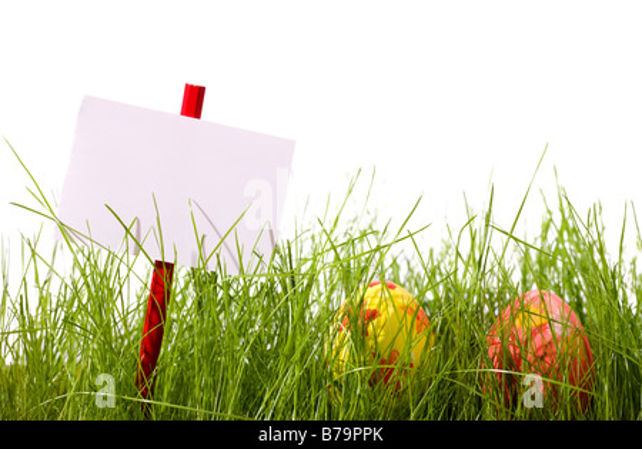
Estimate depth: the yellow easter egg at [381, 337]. ~57.8 cm
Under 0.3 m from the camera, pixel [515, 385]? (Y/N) N
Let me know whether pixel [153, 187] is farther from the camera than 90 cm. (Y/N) N
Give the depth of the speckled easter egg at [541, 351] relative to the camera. ~56.4 cm
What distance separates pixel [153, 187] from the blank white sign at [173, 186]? ~0.8 cm
